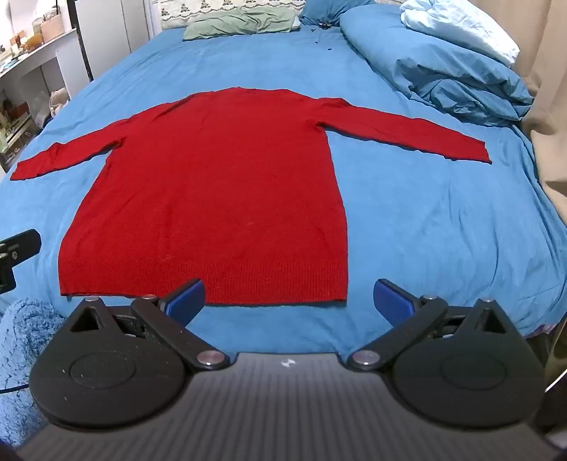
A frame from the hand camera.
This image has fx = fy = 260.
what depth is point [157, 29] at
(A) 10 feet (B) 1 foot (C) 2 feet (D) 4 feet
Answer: (D) 4 feet
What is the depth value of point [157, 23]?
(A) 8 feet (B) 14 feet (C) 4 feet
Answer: (C) 4 feet
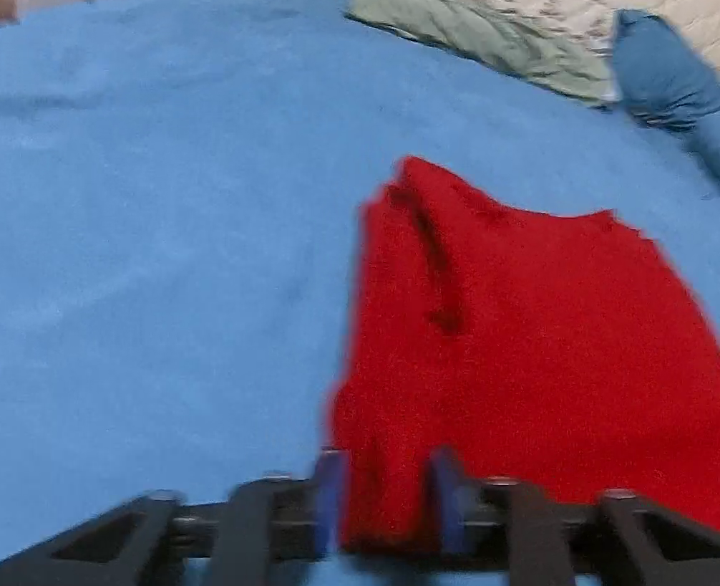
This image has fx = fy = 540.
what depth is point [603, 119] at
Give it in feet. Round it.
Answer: 3 feet
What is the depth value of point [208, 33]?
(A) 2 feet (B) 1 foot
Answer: (A) 2 feet
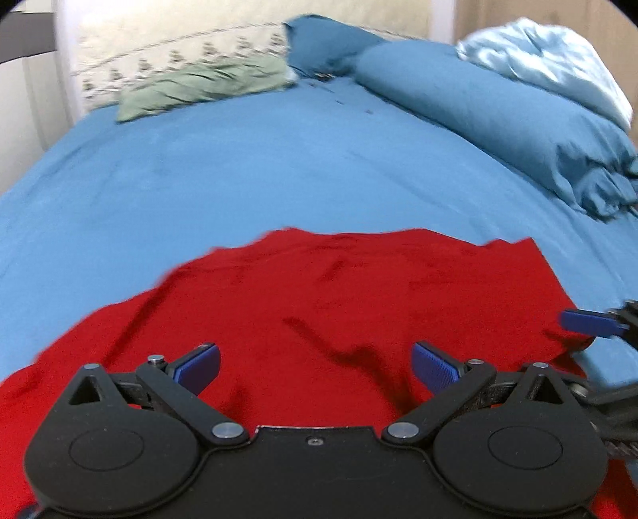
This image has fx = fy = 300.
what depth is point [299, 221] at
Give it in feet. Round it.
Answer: 1 foot
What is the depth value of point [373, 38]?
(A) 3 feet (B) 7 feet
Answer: (A) 3 feet
